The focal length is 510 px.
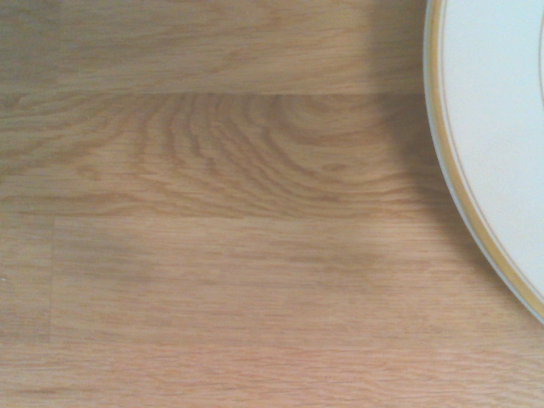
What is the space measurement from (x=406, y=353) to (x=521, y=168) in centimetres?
7.9

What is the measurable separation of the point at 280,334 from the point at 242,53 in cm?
11.0

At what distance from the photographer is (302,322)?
0.647 ft

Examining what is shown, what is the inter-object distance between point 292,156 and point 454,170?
5.9 centimetres

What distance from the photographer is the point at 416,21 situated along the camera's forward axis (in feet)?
0.664

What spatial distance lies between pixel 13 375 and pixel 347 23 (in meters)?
0.188

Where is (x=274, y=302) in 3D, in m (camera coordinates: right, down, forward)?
(0.000, 0.040, 0.198)

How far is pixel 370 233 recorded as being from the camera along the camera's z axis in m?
0.198

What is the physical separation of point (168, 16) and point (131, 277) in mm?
103

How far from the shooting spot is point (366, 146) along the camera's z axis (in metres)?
0.200

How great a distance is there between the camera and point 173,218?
0.658ft

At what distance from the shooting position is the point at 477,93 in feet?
0.593

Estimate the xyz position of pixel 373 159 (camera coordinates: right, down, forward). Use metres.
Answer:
(0.039, -0.015, 0.200)

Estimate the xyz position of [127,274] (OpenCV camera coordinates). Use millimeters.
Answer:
(-56, 29, 200)

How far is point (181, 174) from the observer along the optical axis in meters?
0.201

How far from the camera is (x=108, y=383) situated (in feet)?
0.650

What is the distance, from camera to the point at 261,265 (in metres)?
0.199

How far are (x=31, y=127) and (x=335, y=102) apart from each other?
0.120 m
